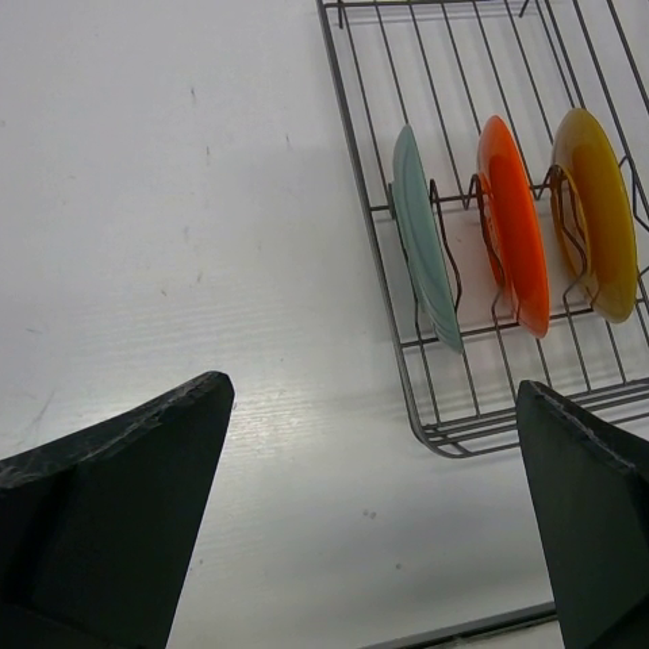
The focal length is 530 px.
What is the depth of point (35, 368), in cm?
36.1
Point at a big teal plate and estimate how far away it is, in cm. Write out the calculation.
Pixel: (414, 212)
Edges: (397, 141), (445, 342)
Apparent size = √((445 - 397)² + (342 - 141)²) = 207 px
Actual size ≈ 12.3 cm
Depth = focal length × actual size / apparent size = 530 × 12.3 / 207 = 31.5 cm
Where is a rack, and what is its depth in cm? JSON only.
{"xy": [436, 66], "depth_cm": 46.6}
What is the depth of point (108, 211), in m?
0.395
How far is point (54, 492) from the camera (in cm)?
7.4
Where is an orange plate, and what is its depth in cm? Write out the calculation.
Pixel: (510, 215)
Edges: (497, 116), (527, 328)
Apparent size = √((527 - 497)² + (328 - 116)²) = 214 px
Actual size ≈ 13.1 cm
Depth = focal length × actual size / apparent size = 530 × 13.1 / 214 = 32.4 cm
